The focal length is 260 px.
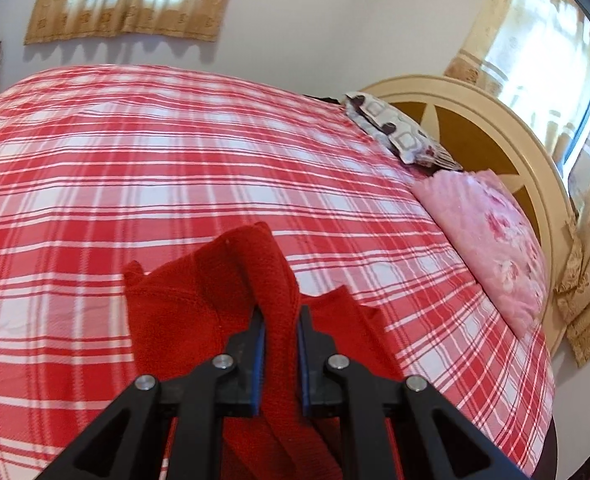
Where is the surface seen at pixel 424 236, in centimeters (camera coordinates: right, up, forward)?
(28.2, 0.8, 50.7)

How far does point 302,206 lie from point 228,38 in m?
1.604

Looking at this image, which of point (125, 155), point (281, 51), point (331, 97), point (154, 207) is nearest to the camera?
point (154, 207)

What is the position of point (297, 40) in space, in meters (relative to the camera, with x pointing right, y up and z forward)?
(0.037, 1.430, 1.418)

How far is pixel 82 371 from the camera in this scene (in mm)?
124

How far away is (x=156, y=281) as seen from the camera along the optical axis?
0.529 ft

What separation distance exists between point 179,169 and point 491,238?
0.710m

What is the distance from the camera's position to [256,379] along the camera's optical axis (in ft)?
0.226

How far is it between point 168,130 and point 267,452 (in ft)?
1.561

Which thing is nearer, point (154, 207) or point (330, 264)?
point (154, 207)

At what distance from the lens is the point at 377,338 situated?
0.242m

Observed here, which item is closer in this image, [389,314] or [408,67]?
[389,314]

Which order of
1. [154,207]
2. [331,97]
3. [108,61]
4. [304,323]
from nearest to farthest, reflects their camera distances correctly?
[304,323] < [154,207] < [108,61] < [331,97]

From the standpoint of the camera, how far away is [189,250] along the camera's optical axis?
24.7 centimetres

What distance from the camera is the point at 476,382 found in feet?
0.898

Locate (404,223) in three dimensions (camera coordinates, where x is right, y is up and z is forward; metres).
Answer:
(0.233, 0.037, 0.506)

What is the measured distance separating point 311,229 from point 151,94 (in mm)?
533

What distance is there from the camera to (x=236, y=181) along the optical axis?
35.8 cm

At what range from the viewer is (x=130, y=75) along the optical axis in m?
0.549

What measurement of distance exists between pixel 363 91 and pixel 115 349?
67.04 inches

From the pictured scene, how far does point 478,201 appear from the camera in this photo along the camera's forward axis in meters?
0.592

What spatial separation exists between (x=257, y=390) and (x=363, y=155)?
743mm
